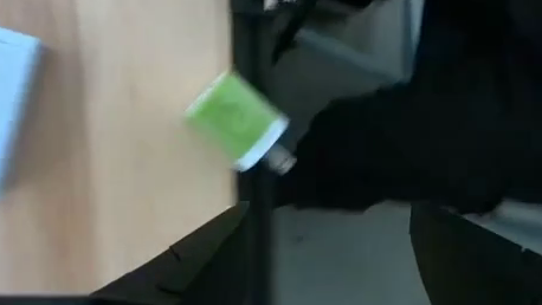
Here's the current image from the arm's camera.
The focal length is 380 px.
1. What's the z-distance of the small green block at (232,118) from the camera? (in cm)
Approximately 15.8cm.
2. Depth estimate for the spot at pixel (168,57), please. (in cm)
Roughly 17.1cm from the viewpoint.
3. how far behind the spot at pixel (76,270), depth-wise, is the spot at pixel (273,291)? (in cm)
I'd say 3.2cm.
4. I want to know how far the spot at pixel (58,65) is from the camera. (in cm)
Around 15.9cm.
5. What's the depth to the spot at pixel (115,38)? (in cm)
16.4cm.
